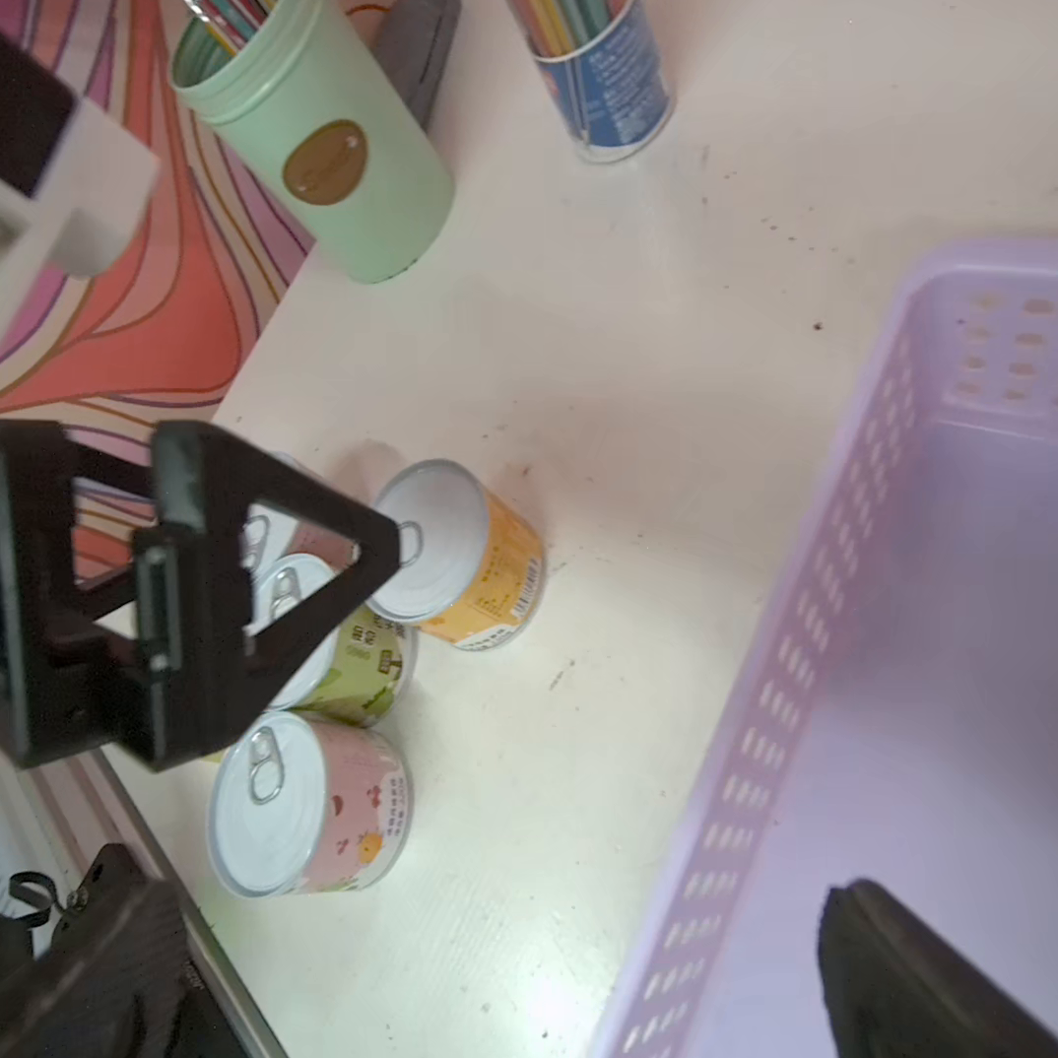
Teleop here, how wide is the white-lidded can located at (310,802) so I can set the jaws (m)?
Looks like 0.094 m.
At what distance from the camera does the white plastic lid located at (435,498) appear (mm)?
Around 318 mm.
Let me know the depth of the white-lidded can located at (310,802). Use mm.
It's about 290 mm away.
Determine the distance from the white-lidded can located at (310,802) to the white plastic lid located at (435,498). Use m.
Just about 0.138 m.
